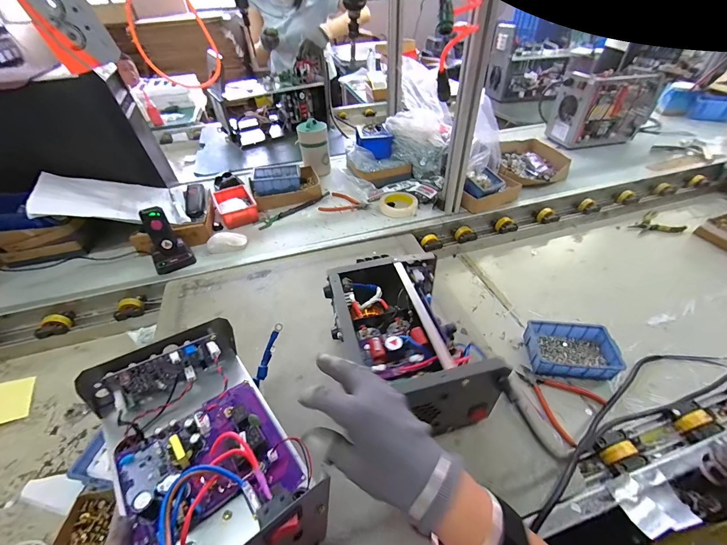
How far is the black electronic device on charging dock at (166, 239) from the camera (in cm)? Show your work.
Edges: (156, 206), (177, 270)
Actual span ~ 15.4 cm
Span in the image = sqrt((177 - 156)**2 + (270 - 206)**2) = 67 px
Focal length ~ 310 px
Depth = focal length * actual span / span in the image = 310 * 15.4 / 67 = 71.3 cm
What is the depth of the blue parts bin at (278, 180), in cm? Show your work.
Edges: (250, 183), (301, 177)
Actual span ~ 15.9 cm
Span in the image = sqrt((301 - 250)**2 + (183 - 177)**2) = 51 px
Depth = focal length * actual span / span in the image = 310 * 15.9 / 51 = 96.6 cm
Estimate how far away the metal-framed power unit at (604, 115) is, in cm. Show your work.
Edges: (545, 136), (663, 75)
Actual span ~ 49.0 cm
Span in the image = sqrt((663 - 545)**2 + (136 - 75)**2) = 133 px
Depth = focal length * actual span / span in the image = 310 * 49.0 / 133 = 114.2 cm
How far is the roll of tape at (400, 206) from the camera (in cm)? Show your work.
Edges: (378, 205), (418, 205)
Actual span ~ 11.2 cm
Span in the image = 418 - 378 = 40 px
Depth = focal length * actual span / span in the image = 310 * 11.2 / 40 = 86.8 cm
